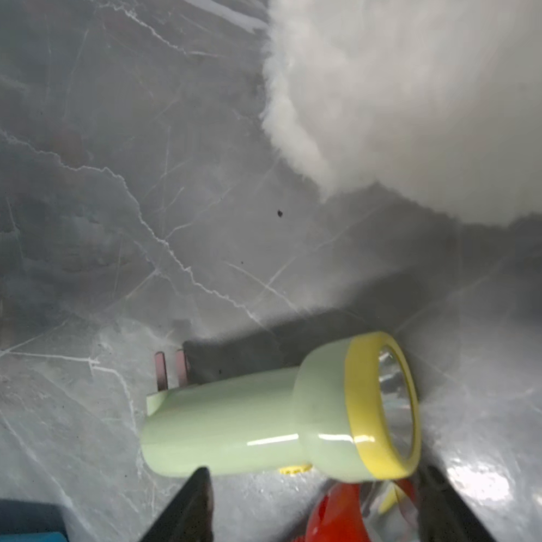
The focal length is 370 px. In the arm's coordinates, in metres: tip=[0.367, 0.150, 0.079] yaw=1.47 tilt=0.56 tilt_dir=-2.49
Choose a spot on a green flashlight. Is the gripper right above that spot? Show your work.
Green flashlight: pixel (330, 413)
Spot straight below the gripper: (334, 447)
Offset right in the image ≈ -0.002 m
Offset up in the image ≈ 0.009 m
Image right, in the arm's axes = (cos(yaw), sin(yaw)) = (cos(1.47), sin(1.47)) = (0.101, 0.995)
Image up, in the arm's axes = (-sin(yaw), cos(yaw)) = (-0.995, 0.101)
Move = offset right · image right + offset up · image up = -0.002 · (0.101, 0.995) + 0.009 · (-0.995, 0.101) = (-0.009, -0.001) m
Target = tip + move = (0.367, 0.150) + (-0.009, -0.001) = (0.358, 0.149) m
Length of the move = √((-0.009)² + (-0.001)²) = 0.009 m
Lined up (within 0.02 m)? 0.009 < 0.02, so yes
